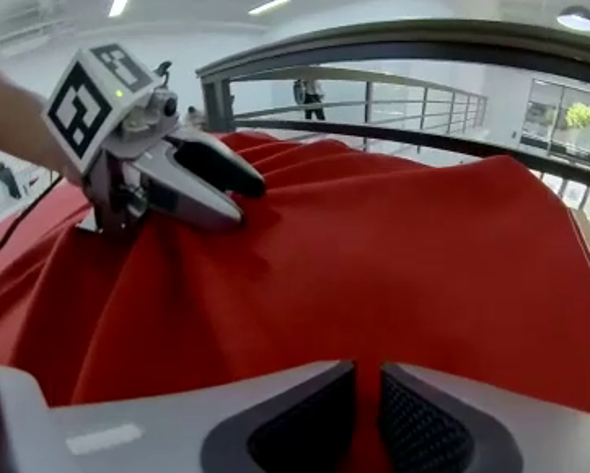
distance camera to the spot at pixel x=478, y=263 - 0.146 m
distance camera to the spot at pixel x=571, y=351 - 0.077 m
distance camera to the spot at pixel x=576, y=338 - 0.081 m
distance camera to the spot at pixel x=175, y=190 - 0.187 m
distance camera to the spot at pixel x=548, y=393 - 0.075 m
